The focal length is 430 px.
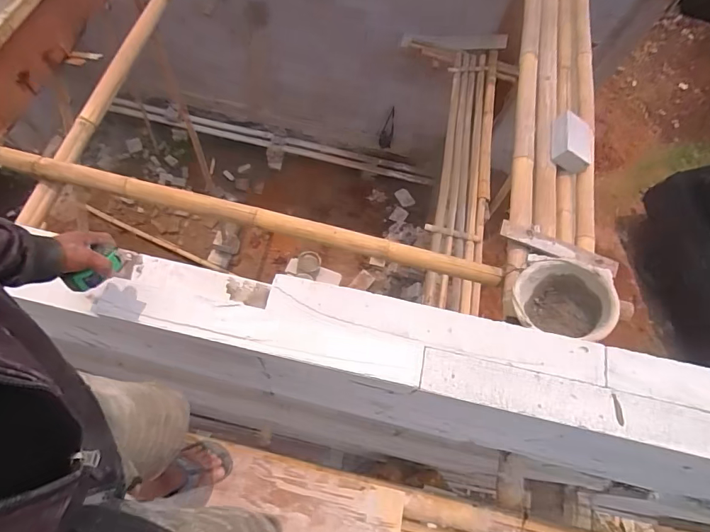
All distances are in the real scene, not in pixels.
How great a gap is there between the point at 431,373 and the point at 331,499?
624 mm

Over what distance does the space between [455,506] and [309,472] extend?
0.403 m

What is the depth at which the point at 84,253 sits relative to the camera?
60.6 centimetres

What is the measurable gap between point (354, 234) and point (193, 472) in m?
0.830

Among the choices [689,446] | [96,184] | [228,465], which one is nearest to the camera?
[689,446]

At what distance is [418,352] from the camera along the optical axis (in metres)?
0.757

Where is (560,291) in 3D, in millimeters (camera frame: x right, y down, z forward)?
(592, 74, 1282)

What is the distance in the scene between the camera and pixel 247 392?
1.637m

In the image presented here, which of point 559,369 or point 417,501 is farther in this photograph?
point 417,501

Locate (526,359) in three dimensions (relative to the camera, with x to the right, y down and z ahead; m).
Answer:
(0.294, 0.161, 0.763)

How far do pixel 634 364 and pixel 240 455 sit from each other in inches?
37.36

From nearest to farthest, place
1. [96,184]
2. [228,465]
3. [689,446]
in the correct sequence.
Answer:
[689,446] → [228,465] → [96,184]

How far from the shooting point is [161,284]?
0.820 m

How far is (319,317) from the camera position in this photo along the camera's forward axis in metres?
0.777

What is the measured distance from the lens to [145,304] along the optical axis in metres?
0.772

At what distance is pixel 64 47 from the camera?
193.9 centimetres

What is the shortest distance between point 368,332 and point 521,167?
3.754 feet

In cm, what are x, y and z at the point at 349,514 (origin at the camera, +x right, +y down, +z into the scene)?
(-1.7, 64.3, 113.6)

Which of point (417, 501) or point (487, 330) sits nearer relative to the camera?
point (487, 330)

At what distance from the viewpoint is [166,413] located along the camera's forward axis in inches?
28.25

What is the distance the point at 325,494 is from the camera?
3.770 ft

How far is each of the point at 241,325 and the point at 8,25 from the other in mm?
1845

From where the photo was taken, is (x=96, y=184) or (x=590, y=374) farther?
(x=96, y=184)
